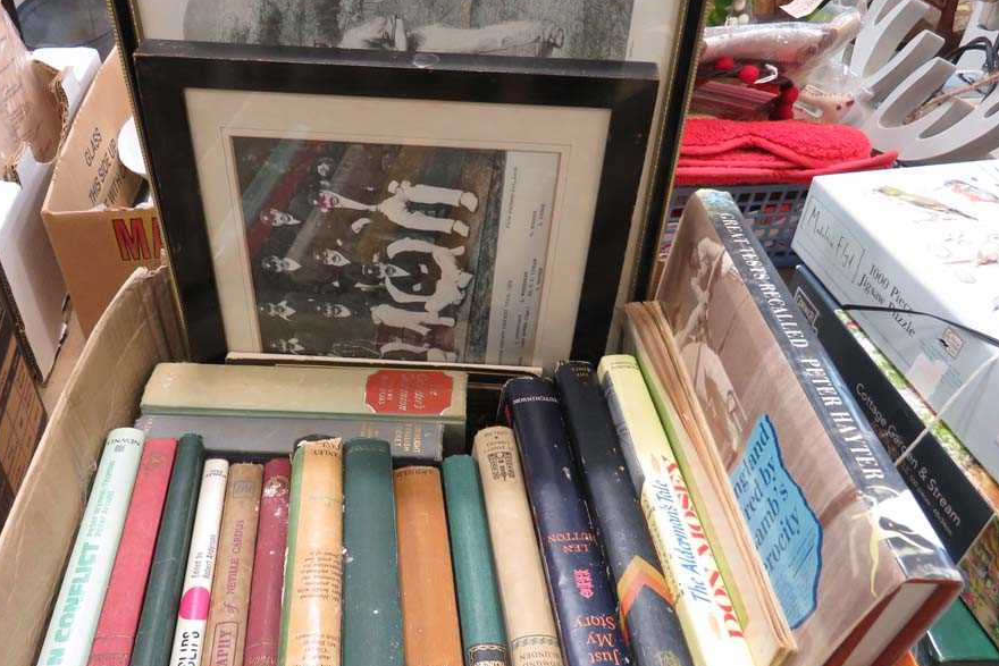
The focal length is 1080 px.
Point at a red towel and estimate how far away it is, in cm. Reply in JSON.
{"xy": [771, 151], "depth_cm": 105.2}
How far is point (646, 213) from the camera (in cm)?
83.9
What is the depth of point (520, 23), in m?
0.751
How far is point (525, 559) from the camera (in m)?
0.787
